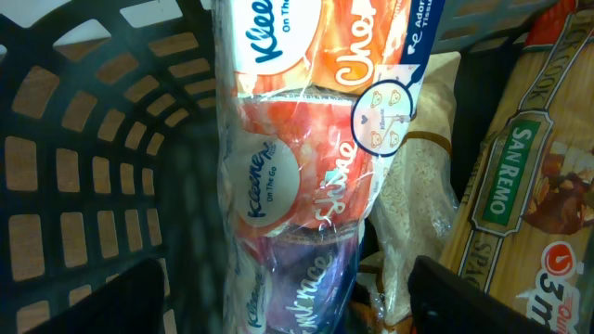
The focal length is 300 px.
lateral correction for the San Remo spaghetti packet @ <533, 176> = right
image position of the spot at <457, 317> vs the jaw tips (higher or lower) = lower
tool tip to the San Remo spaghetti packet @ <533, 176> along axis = 8.2 centimeters
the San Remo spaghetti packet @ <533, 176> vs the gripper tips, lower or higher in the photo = higher
